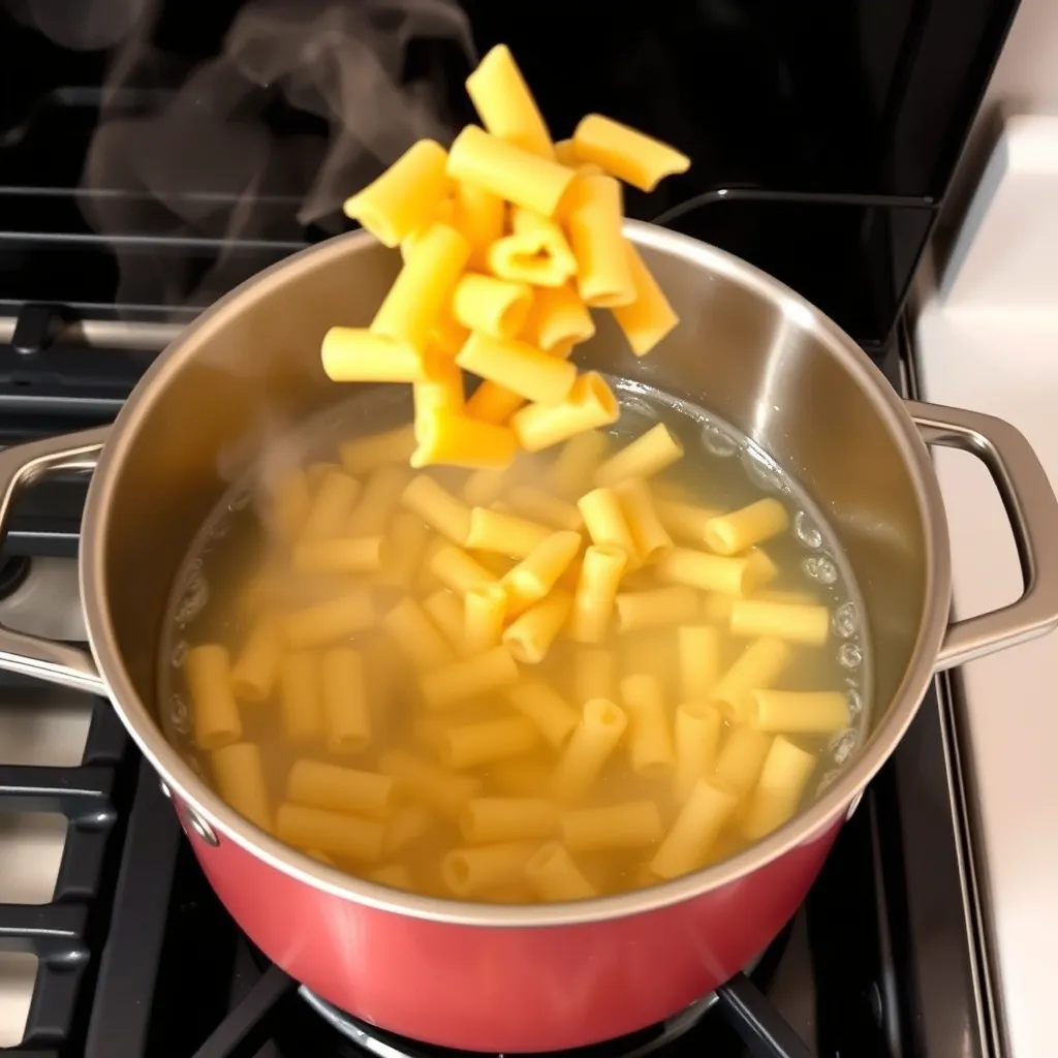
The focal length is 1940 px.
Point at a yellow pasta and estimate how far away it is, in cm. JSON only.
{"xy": [600, 244], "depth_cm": 56.0}
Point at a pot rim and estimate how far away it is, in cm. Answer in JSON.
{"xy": [519, 913], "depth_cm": 48.1}
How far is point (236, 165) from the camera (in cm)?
66.5
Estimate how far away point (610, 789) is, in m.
0.613
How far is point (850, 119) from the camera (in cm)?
64.6
